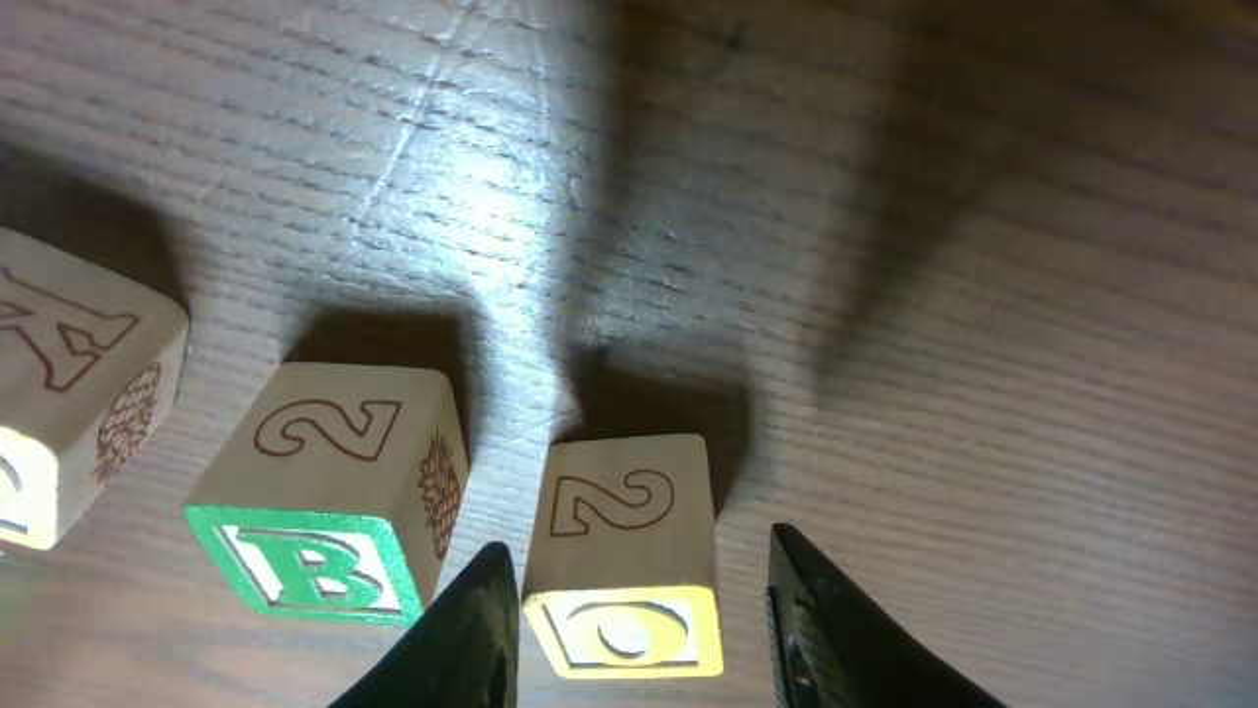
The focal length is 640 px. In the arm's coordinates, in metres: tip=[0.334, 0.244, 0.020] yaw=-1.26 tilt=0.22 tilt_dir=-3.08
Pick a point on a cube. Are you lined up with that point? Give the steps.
Cube: pixel (622, 551)
Going straight down, the gripper lands at: (621, 585)
Error right in the picture ≈ 0.000 m
Error up in the picture ≈ 0.006 m
Picture right, in the arm's axes = (cos(yaw), sin(yaw)) = (cos(-1.26), sin(-1.26)) = (0.306, -0.952)
Picture up, in the arm's axes = (-sin(yaw), cos(yaw)) = (0.952, 0.306)
Move = error right · picture right + error up · picture up = 0.000 · (0.306, -0.952) + 0.006 · (0.952, 0.306) = (0.006, 0.002) m
Target = tip + move = (0.334, 0.244) + (0.006, 0.002) = (0.340, 0.246) m
Length of the move = √(0.006² + 0.002²) = 0.006 m
Lined up (within 0.02 m)? 0.006 < 0.02, so yes
